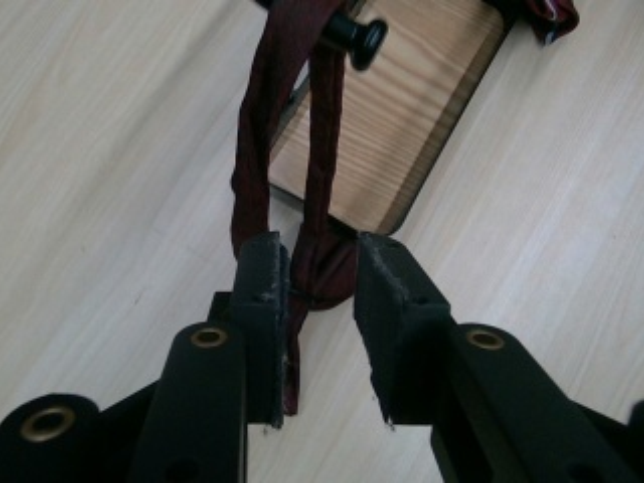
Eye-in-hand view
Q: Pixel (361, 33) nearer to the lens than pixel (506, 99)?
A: Yes
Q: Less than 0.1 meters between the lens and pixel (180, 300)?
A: No
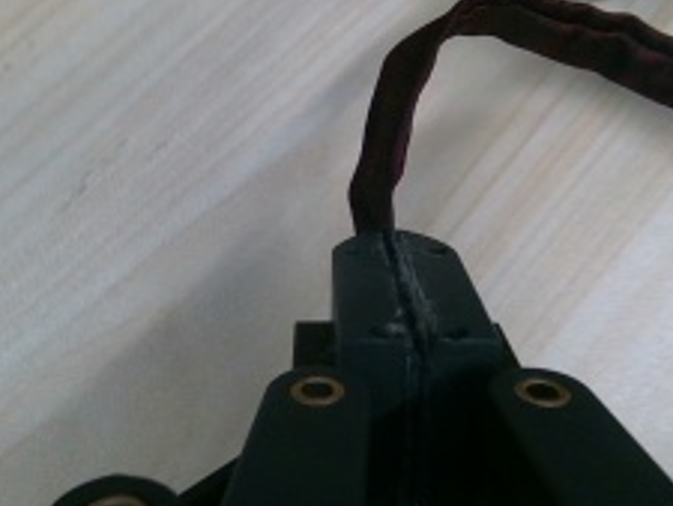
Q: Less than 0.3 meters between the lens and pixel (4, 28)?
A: Yes
